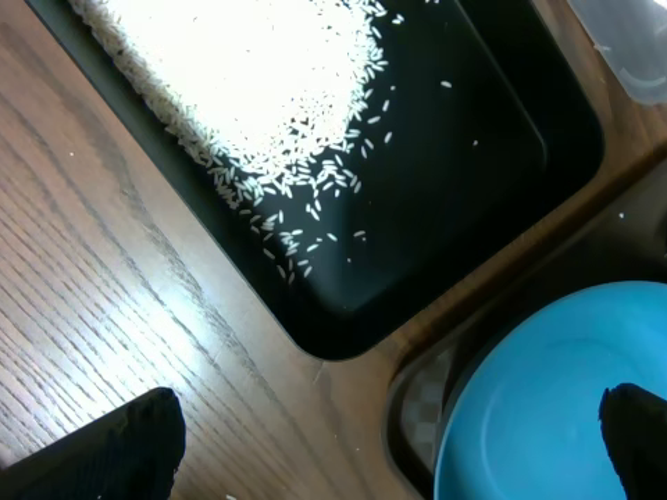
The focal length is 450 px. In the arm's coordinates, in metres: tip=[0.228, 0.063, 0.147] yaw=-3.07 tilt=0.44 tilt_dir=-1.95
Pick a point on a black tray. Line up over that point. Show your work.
Black tray: pixel (452, 196)
Going straight down, the gripper lands at: (330, 293)
Error right in the image ≈ 0.067 m
Error up in the image ≈ 0.054 m
Image right, in the arm's axes = (cos(yaw), sin(yaw)) = (cos(-3.07), sin(-3.07)) = (-0.997, -0.072)
Image up, in the arm's axes = (-sin(yaw), cos(yaw)) = (0.072, -0.997)
Move = error right × image right + error up × image up = 0.067 × (-0.997, -0.072) + 0.054 × (0.072, -0.997) = (-0.063, -0.059) m
Target = tip + move = (0.228, 0.063) + (-0.063, -0.059) = (0.165, 0.004) m
Distance to move = √((-0.063)² + (-0.059)²) = 0.086 m
Lined up to begin with (within 0.02 m)? 0.086 ≥ 0.02, so no
